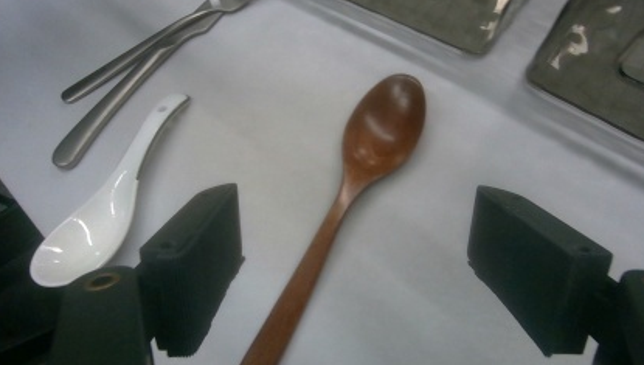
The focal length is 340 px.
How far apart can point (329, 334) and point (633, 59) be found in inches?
7.42

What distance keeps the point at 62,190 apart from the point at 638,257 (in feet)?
1.05

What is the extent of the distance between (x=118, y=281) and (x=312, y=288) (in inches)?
4.44

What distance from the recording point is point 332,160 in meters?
0.20

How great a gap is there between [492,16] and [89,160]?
10.37 inches

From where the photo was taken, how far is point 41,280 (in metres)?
0.17

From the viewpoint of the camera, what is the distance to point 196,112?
226 mm

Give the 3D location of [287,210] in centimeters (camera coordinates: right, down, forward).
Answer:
(-1.9, 1.6, 19.0)

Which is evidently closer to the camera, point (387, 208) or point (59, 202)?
point (387, 208)

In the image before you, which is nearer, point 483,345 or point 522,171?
point 483,345

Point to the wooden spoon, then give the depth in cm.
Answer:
[360, 171], 18.1 cm

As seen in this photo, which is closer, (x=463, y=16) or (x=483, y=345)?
(x=483, y=345)

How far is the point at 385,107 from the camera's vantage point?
0.19 metres

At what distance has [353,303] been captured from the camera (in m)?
0.17

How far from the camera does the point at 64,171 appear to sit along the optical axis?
0.22 m

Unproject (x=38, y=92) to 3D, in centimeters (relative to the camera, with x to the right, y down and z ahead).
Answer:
(-21.3, -6.8, 25.3)

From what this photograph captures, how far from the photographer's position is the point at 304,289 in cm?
16.4

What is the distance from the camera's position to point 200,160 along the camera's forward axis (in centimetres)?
21.0
